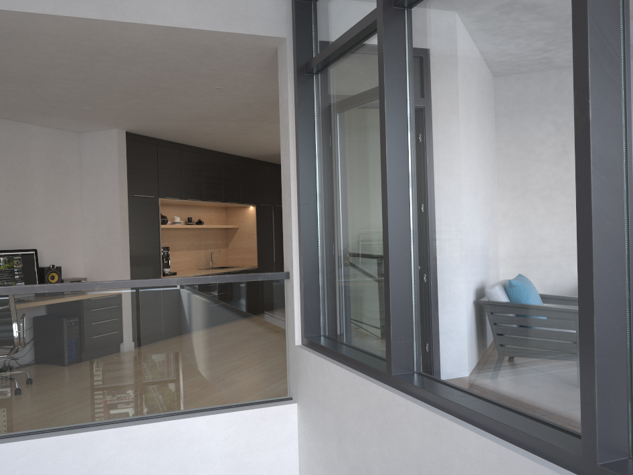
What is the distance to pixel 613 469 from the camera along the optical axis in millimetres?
1689

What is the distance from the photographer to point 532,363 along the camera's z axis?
2.15m

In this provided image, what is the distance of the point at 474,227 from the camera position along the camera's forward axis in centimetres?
245

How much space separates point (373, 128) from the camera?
3271mm

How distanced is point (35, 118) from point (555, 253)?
5.99 m

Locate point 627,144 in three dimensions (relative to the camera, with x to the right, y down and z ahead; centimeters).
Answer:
(92, -27, 176)

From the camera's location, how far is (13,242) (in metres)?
6.47

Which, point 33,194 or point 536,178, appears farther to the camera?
point 33,194

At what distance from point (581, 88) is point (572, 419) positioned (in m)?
1.07

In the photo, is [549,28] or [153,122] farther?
[153,122]

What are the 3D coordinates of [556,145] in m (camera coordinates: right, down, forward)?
(0.81, -0.31, 2.02)

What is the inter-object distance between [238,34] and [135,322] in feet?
6.59

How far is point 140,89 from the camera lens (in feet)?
17.4

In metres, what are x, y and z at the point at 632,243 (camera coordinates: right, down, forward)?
(0.93, 0.02, 1.75)

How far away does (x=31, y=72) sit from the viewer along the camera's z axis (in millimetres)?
4696

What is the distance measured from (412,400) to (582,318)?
107 cm

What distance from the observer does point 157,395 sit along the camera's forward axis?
3824 mm

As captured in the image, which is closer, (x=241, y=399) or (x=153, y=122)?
(x=241, y=399)

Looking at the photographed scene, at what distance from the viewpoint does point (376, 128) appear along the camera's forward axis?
3233 mm

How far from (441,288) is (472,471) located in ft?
2.62

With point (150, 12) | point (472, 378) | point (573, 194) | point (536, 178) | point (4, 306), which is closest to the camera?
point (573, 194)

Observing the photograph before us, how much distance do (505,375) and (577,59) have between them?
46.7 inches

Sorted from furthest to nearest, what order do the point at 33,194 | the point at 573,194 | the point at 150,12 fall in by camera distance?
the point at 33,194 > the point at 150,12 > the point at 573,194
